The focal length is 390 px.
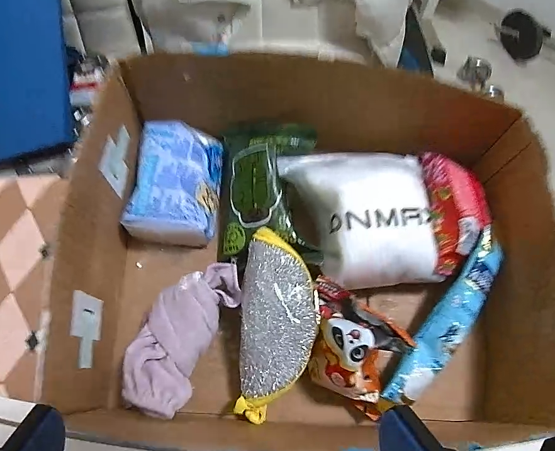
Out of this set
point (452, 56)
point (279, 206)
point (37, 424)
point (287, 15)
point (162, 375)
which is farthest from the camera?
point (452, 56)

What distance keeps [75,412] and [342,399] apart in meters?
0.19

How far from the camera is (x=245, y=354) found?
237 mm

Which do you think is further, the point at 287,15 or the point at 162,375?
the point at 287,15

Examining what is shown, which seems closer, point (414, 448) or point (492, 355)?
point (414, 448)

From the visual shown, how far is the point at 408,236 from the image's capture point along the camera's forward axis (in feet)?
0.86

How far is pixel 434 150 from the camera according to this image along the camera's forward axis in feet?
1.08

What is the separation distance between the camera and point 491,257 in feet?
0.88

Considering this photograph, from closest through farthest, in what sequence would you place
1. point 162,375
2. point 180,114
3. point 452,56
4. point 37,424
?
1. point 37,424
2. point 162,375
3. point 180,114
4. point 452,56

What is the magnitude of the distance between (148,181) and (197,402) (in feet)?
0.54

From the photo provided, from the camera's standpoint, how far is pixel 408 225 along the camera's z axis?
264 millimetres

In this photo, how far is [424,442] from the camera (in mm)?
86

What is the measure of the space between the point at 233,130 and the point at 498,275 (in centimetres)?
25.3

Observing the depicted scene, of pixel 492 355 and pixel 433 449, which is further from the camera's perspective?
pixel 492 355

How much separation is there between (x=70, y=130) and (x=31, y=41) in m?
0.21

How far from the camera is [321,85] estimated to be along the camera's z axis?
0.897ft

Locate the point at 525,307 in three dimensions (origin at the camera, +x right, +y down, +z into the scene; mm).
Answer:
(196, 53, 252)

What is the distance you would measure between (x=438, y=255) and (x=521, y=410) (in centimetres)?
13.8

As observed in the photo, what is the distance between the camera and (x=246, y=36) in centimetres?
77.9

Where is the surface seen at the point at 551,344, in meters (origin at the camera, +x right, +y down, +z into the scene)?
(0.200, 0.071, 0.217)

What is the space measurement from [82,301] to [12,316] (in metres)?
0.12

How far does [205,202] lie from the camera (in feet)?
0.97

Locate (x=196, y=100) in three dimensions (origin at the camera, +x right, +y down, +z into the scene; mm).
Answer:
(-59, -99, 286)
